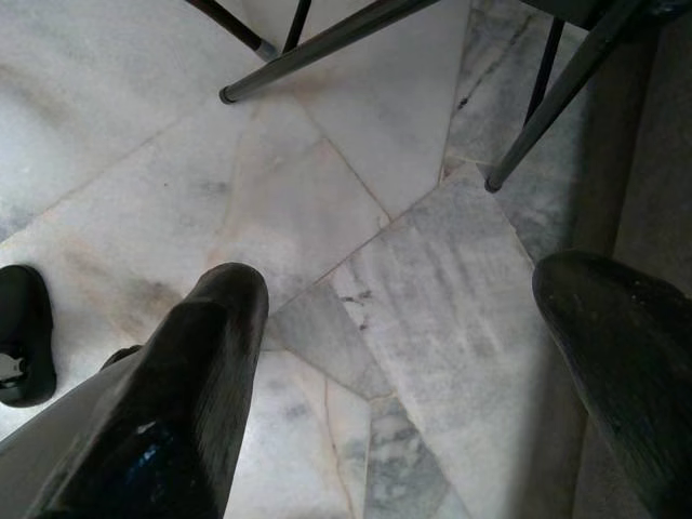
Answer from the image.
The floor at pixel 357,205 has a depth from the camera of 656 millimeters.
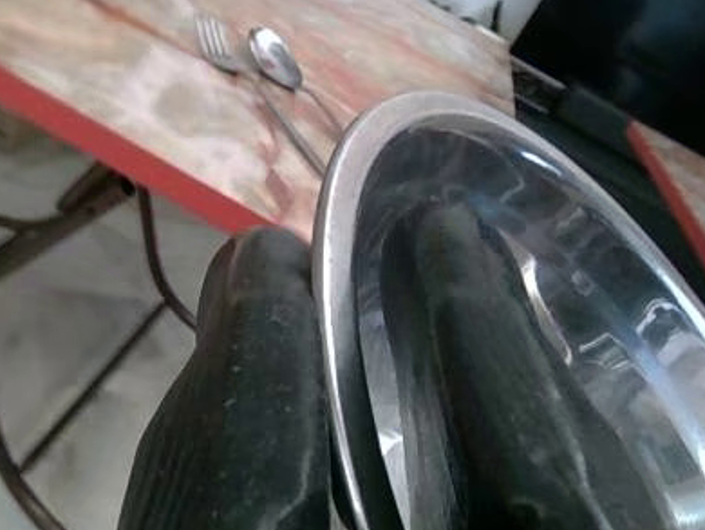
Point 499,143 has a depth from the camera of 160 millimeters.
